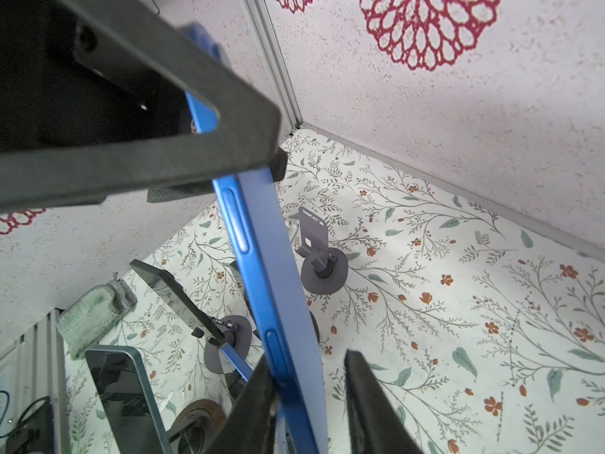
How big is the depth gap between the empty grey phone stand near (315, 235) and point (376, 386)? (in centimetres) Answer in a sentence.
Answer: My estimate is 29.7 cm.
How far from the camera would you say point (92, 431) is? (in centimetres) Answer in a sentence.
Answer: It's about 41.5 cm away.
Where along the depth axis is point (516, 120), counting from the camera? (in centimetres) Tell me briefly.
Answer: Roughly 33.7 cm.
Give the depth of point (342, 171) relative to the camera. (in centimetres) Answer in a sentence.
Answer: It's 56.0 cm away.
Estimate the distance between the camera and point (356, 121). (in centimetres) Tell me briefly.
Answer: About 57.0 cm from the camera.
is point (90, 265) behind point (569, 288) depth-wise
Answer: Yes
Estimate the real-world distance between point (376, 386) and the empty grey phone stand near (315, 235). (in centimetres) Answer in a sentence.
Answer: It comes to 29.8 cm.
